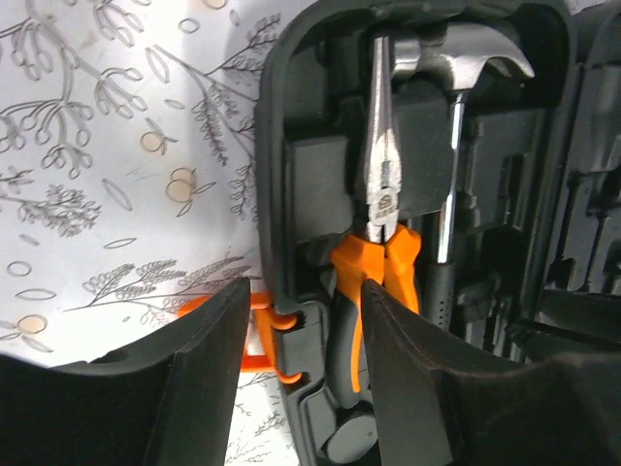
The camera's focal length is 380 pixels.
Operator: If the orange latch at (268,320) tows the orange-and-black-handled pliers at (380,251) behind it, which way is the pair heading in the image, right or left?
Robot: left
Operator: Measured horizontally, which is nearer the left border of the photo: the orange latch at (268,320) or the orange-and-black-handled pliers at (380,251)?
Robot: the orange latch
